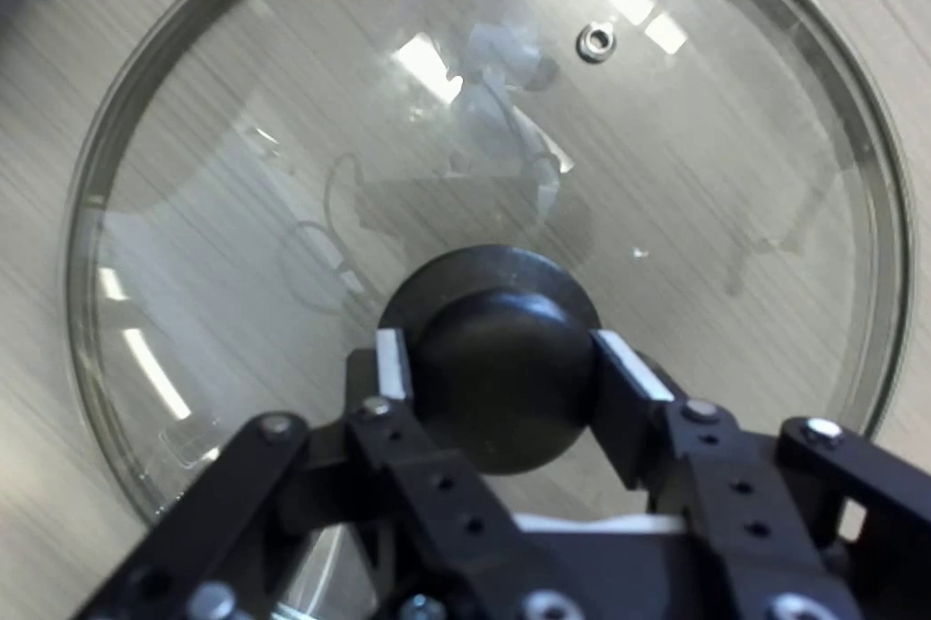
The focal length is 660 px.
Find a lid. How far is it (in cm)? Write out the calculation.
Position in the image: (623, 124)
Endpoints: (68, 261), (899, 160)
Apparent size = sqrt((899 - 68)^2 + (261 - 160)^2) = 837 px
Real size: about 24.9 cm
Depth = focal length * real size / apparent size = 660 * 24.9 / 837 = 19.6 cm
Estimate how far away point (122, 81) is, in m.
0.19
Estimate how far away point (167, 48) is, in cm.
19.0
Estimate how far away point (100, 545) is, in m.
0.23
